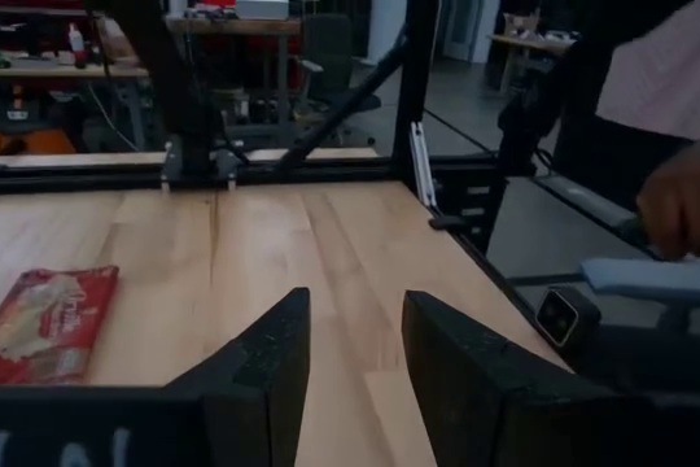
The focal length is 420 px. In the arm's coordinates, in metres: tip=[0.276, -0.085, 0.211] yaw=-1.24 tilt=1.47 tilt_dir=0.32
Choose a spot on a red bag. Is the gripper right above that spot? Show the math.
Red bag: at (31, 345)
Where the gripper would land: below the picture
Gap right in the picture ≈ -0.262 m
Gap up in the picture ≈ 0.204 m
Picture right, in the arm's axes = (cos(yaw), sin(yaw)) = (cos(-1.24), sin(-1.24)) = (0.325, -0.946)
Picture up, in the arm's axes = (-sin(yaw), cos(yaw)) = (0.946, 0.325)
Move = gap right × picture right + gap up × picture up = -0.262 × (0.325, -0.946) + 0.204 × (0.946, 0.325) = (0.108, 0.314) m
Goal = tip + move = (0.276, -0.085) + (0.108, 0.314) = (0.384, 0.229) m
Distance to move = √(0.108² + 0.314²) = 0.332 m
Lined up (within 0.02 m)? 0.332 ≥ 0.02, so no
